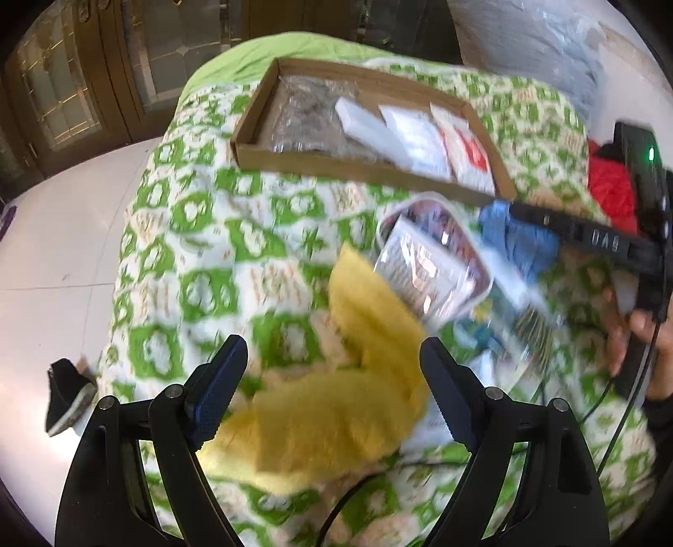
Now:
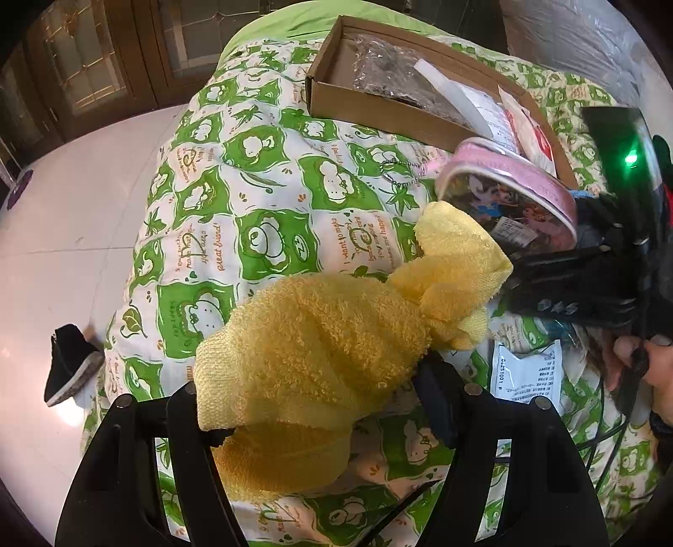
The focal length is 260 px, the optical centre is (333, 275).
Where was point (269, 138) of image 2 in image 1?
[202, 203]
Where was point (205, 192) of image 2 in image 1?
[159, 253]
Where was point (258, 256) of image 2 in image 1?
[194, 306]
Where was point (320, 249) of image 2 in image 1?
[240, 296]
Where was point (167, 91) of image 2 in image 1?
[139, 125]
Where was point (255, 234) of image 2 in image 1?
[192, 288]
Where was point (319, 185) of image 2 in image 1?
[241, 241]
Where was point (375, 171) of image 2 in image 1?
[290, 220]
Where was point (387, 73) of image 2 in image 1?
[304, 122]
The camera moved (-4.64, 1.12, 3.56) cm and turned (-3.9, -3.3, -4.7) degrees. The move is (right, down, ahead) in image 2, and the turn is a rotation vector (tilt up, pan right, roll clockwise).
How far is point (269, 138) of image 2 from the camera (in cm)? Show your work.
In image 1: (202, 203)
Lens distortion: too large to triangulate
Estimated depth: about 14.6 cm
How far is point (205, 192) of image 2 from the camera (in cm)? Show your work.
In image 1: (159, 253)
Lens distortion: too large to triangulate
Estimated depth: about 13.7 cm
